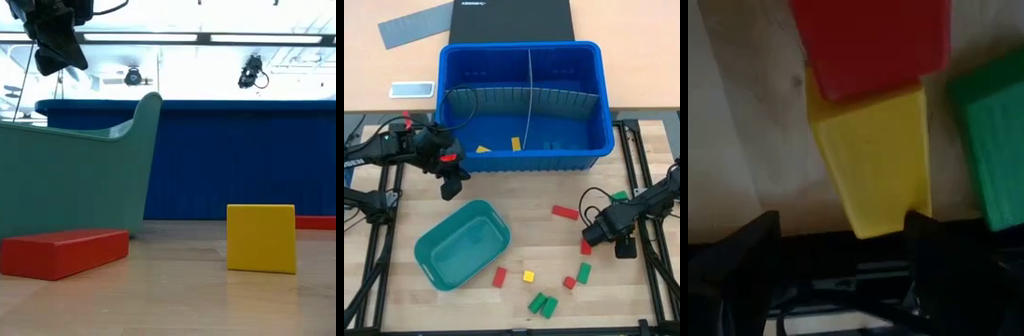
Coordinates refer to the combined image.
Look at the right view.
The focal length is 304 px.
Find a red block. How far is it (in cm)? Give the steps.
Location: (872, 42)
Opposite edges: (805, 50), (949, 50)
Apparent size = 949 - 805 = 144 px
Actual size ≈ 3.1 cm
Distance from the camera = focal length × actual size / apparent size = 304 × 3.1 / 144 = 6.5 cm
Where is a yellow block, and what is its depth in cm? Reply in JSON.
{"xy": [872, 159], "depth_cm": 8.6}
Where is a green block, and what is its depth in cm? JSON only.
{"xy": [1002, 131], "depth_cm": 10.0}
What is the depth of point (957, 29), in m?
0.089
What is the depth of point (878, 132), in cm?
7.9
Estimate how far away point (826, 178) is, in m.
0.131
